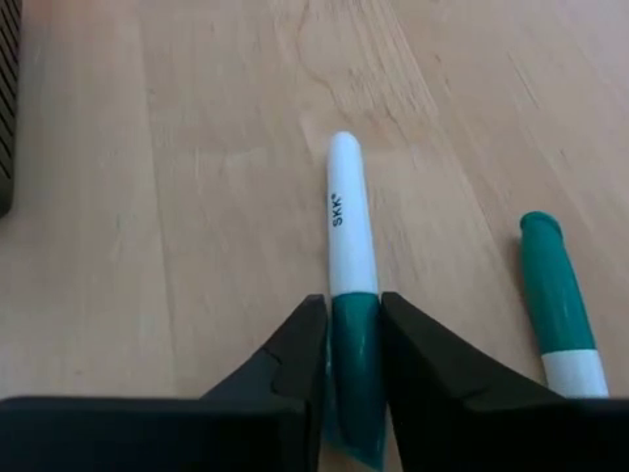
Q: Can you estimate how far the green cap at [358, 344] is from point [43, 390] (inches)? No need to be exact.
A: ~3 inches
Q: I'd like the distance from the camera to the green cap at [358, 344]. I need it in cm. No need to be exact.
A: 10 centimeters.
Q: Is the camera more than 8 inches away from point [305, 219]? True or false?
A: False
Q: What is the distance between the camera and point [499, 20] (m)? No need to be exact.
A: 0.16 meters from the camera.
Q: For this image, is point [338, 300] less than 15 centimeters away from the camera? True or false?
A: True
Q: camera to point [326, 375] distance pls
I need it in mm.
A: Close to 95 millimeters.
